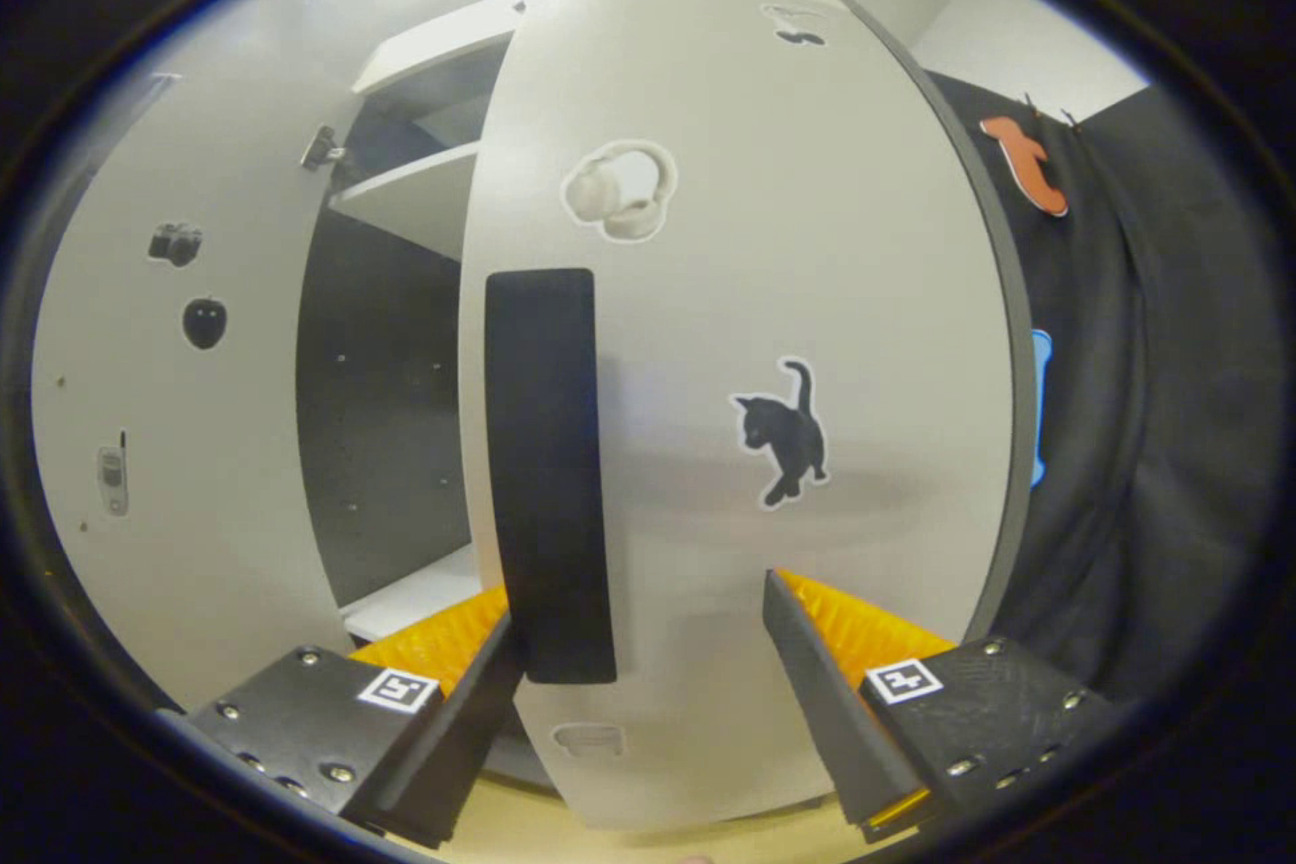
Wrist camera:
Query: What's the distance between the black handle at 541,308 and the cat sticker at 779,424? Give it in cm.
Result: approx. 9.4 cm
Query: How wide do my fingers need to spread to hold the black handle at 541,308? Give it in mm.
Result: approx. 30 mm
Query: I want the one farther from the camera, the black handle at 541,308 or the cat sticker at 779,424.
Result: the cat sticker
